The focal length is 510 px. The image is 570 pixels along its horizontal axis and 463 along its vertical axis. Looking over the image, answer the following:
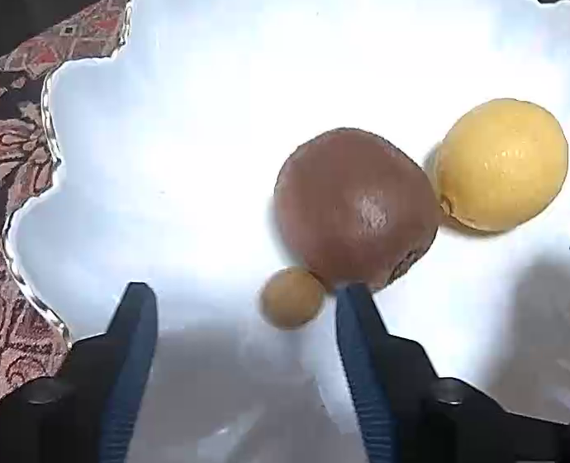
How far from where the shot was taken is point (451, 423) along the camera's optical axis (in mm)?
77

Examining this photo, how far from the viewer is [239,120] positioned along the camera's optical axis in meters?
0.225

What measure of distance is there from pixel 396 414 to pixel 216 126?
16.4cm

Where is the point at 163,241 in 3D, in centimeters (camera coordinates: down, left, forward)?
(0.4, 4.6, 19.2)

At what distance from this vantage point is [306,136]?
23.2cm

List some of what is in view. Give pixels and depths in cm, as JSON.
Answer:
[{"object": "small brown fruit", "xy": [292, 298], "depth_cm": 18.6}, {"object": "kiwi", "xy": [356, 208], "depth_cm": 16.9}]

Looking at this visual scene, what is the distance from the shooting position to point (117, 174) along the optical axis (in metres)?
0.183

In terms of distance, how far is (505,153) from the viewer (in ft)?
0.596

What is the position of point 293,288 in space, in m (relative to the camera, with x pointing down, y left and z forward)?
(0.021, -0.003, 0.186)

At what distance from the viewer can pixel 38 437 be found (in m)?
0.067

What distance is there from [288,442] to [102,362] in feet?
0.332

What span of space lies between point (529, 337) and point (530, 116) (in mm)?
92

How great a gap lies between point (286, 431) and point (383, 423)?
3.81 inches

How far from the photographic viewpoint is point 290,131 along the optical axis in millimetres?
231

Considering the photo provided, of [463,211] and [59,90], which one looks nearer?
[59,90]

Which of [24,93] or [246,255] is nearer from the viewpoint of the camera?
[246,255]

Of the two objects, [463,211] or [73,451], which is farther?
[463,211]

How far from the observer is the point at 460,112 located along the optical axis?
0.795 feet
